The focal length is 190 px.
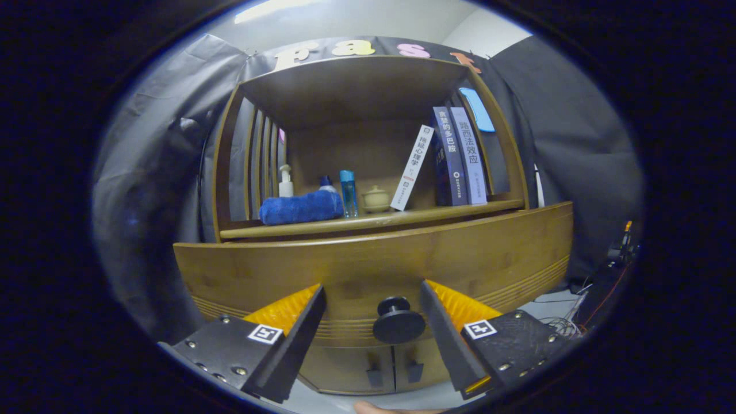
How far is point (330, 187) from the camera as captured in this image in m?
0.548

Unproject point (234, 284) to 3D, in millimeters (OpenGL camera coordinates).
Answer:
(-144, -84, -146)

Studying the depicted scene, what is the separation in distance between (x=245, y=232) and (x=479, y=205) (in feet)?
1.214

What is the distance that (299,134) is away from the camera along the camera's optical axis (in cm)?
59.0

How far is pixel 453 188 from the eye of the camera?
0.368 meters

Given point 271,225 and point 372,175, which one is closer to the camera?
point 271,225

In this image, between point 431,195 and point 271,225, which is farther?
point 431,195

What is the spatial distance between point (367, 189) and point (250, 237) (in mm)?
423

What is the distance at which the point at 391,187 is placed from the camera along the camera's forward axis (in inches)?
24.05

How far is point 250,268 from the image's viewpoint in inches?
5.77

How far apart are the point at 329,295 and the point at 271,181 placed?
17.42 inches

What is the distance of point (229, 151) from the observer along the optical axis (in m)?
0.266

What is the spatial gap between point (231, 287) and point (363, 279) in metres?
0.147

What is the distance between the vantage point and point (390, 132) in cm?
60.5

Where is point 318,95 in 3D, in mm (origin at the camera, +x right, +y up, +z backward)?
(-144, 371, -395)

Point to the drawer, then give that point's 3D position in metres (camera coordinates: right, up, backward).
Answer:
(379, 270), at (0.006, -0.053, -0.151)

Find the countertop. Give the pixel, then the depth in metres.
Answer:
[374, 221], 0.245 metres

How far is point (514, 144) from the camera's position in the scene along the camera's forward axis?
251mm
